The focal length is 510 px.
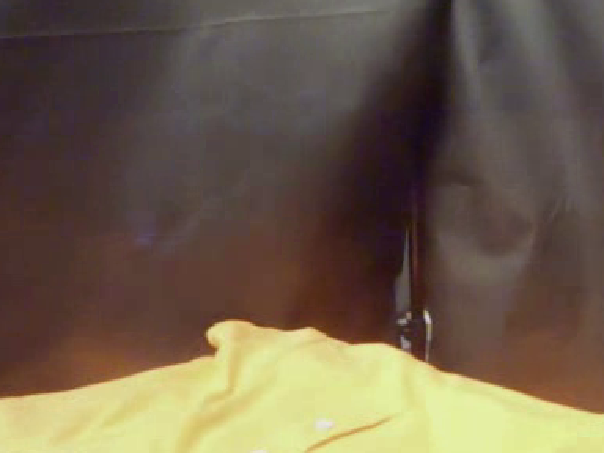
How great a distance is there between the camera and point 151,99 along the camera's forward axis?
53.4 centimetres

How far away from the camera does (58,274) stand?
0.498 metres

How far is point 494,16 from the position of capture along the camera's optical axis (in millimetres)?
567

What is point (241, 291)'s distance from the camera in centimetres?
55.5

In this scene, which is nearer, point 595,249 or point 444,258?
point 595,249

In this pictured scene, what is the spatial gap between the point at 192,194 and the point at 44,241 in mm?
167

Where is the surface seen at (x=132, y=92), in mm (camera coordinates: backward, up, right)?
(-529, 174, -190)

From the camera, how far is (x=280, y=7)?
1.883 ft

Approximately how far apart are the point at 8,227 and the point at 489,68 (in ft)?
1.868

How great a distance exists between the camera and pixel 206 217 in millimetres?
545

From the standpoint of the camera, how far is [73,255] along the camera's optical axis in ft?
1.651

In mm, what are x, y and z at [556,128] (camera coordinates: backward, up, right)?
(-515, 138, 267)

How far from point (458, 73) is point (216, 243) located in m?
0.370

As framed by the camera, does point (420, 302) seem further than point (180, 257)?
Yes

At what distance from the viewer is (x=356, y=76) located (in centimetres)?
58.5

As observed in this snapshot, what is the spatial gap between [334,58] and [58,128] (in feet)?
1.031
